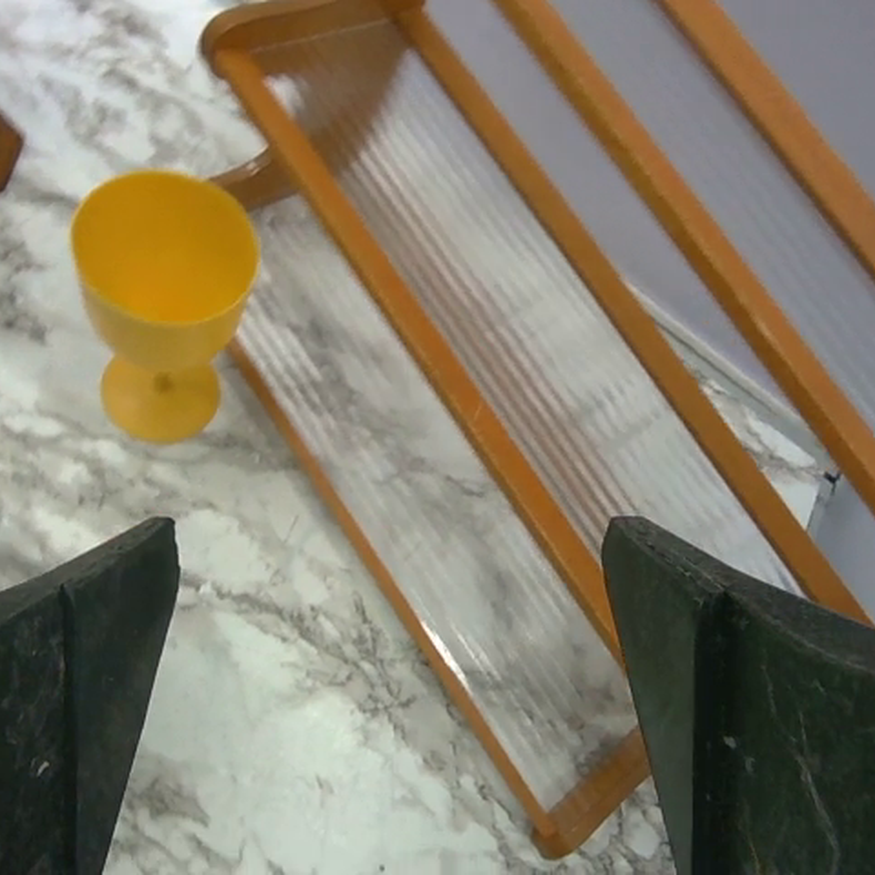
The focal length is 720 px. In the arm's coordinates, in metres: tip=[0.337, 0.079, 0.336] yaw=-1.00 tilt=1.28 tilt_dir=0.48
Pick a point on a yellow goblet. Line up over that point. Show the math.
Yellow goblet: pixel (163, 245)
Where the gripper would land: (237, 663)
Offset right in the picture ~ -0.068 m
Offset up in the picture ~ 0.194 m
Picture right, in the arm's axes = (cos(yaw), sin(yaw)) = (cos(-1.00), sin(-1.00)) = (0.540, -0.841)
Picture up, in the arm's axes = (-sin(yaw), cos(yaw)) = (0.841, 0.540)
Move = offset right * picture right + offset up * picture up = -0.068 * (0.540, -0.841) + 0.194 * (0.841, 0.540) = (0.126, 0.162) m
Target = tip + move = (0.337, 0.079) + (0.126, 0.162) = (0.463, 0.241) m
Distance to move = sqrt(0.126**2 + 0.162**2) = 0.205 m
Lined up before the move (within 0.02 m)? 0.205 >= 0.02, so no
